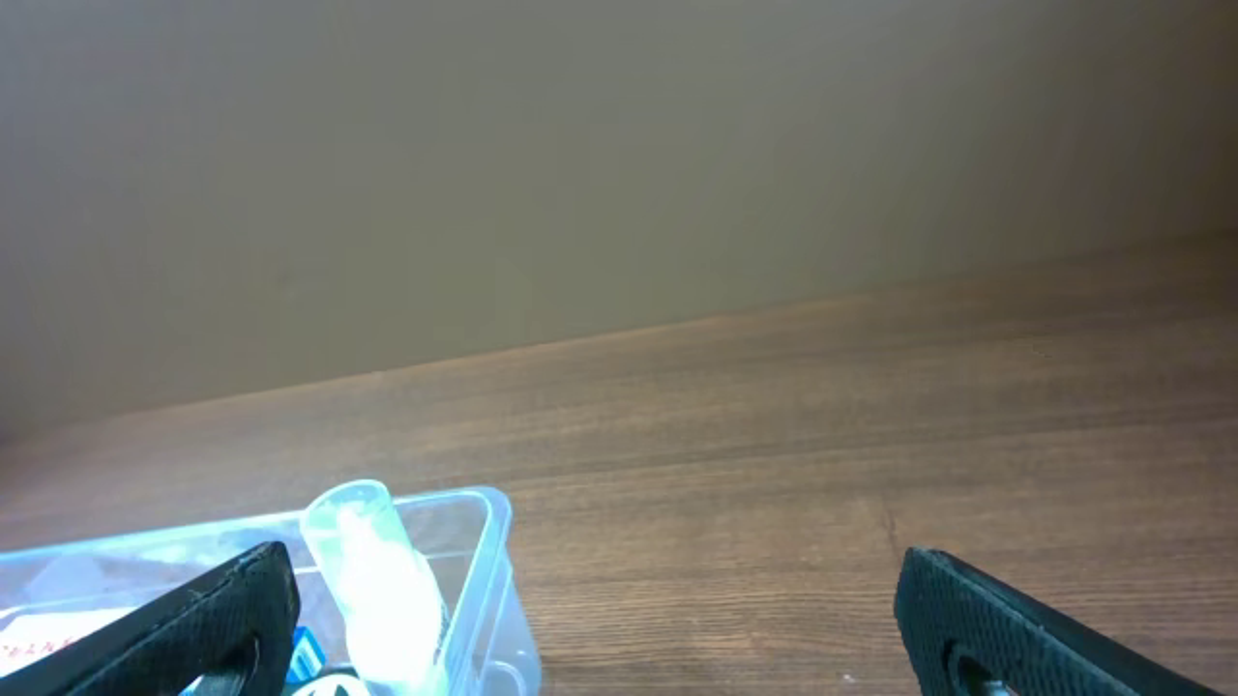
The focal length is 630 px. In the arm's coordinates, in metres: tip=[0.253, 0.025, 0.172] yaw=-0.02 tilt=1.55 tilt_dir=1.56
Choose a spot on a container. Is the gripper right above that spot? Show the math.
Container: at (105, 573)
Going straight down, the gripper lands: below the picture
Offset right in the picture ≈ -0.291 m
Offset up in the picture ≈ 0.161 m
Picture right, in the arm's axes = (cos(yaw), sin(yaw)) = (cos(-0.02), sin(-0.02)) = (1.000, -0.020)
Picture up, in the arm's axes = (-sin(yaw), cos(yaw)) = (0.020, 1.000)
Move = offset right × picture right + offset up × picture up = -0.291 × (1.000, -0.020) + 0.161 × (0.020, 1.000) = (-0.288, 0.167) m
Target = tip + move = (0.253, 0.025) + (-0.288, 0.167) = (-0.035, 0.192) m
Length of the move = √((-0.288)² + 0.167²) = 0.333 m
Lined up (within 0.02 m)? 0.333 ≥ 0.02, so no
